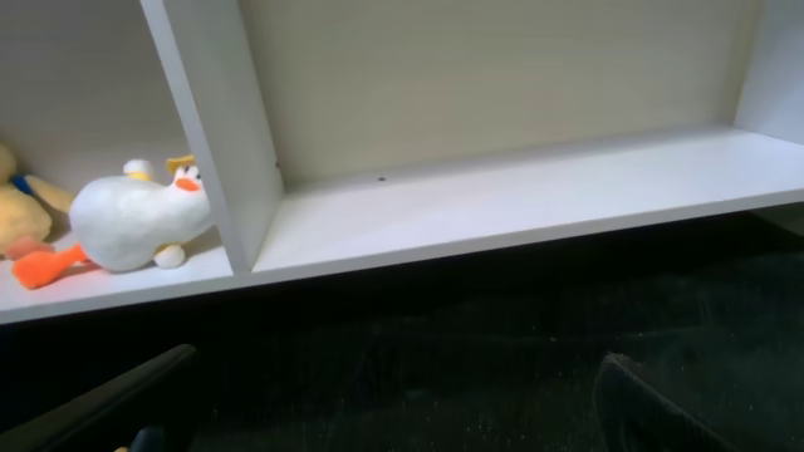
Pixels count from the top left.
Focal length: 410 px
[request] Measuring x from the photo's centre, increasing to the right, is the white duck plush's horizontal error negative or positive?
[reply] negative
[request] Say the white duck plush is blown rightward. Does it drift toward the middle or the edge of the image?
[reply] the middle
